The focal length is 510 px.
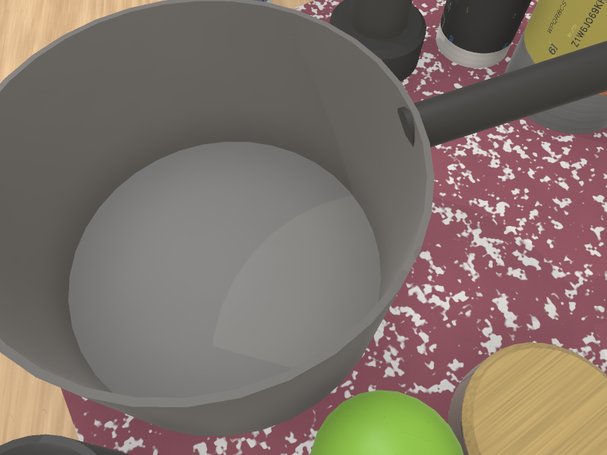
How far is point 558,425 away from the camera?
23.8 cm

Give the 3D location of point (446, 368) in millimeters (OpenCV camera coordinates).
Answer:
(80, 79, 285)

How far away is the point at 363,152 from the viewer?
0.292m

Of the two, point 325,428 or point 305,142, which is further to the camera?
point 305,142

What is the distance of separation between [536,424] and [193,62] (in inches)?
10.21

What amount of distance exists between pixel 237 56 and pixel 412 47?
138mm

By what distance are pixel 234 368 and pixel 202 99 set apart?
0.163m

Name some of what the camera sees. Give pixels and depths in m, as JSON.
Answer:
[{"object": "pot", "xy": [222, 205], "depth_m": 0.330}]

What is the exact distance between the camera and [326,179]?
340 mm

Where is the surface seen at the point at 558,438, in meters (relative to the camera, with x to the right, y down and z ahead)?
(0.118, 0.098, 0.236)

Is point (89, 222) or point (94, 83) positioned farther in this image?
point (89, 222)

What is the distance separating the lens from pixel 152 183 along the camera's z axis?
33.7cm

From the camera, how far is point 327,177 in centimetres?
34.1

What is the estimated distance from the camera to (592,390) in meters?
0.246

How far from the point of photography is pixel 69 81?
259 millimetres

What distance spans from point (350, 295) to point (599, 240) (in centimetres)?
16.6

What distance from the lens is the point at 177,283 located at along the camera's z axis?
303mm

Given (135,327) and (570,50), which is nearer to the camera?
(135,327)
